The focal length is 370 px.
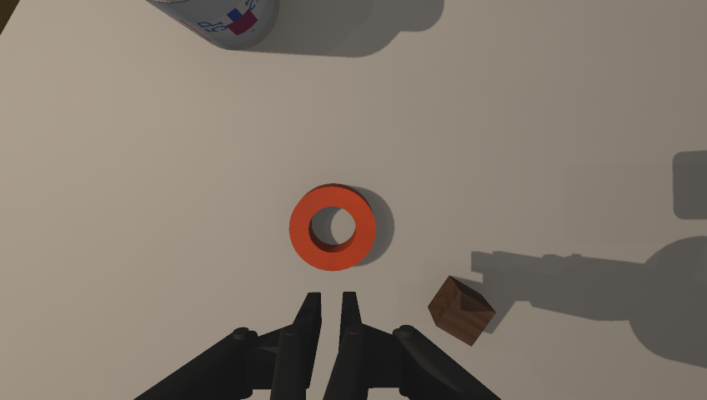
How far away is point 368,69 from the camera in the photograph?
0.253 meters

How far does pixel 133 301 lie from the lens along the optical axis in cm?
28.0

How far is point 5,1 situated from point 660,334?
2.709 ft

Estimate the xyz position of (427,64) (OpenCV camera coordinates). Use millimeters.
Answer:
(50, -91, 252)

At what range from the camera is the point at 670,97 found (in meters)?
0.256

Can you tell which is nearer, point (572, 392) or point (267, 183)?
point (267, 183)

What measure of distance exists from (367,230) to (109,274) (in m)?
0.194

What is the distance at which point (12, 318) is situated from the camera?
28.2 centimetres

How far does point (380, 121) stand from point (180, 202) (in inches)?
6.03

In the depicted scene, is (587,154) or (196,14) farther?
(587,154)

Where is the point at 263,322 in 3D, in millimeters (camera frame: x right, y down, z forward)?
(-68, 93, 283)

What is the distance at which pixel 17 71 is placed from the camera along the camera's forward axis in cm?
25.2

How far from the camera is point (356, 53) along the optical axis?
0.251 metres

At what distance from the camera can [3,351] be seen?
11.27 inches

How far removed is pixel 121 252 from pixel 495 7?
31.2cm

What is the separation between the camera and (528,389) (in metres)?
0.292

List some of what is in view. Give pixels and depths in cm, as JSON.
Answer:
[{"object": "block", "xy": [460, 311], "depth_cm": 25.0}]
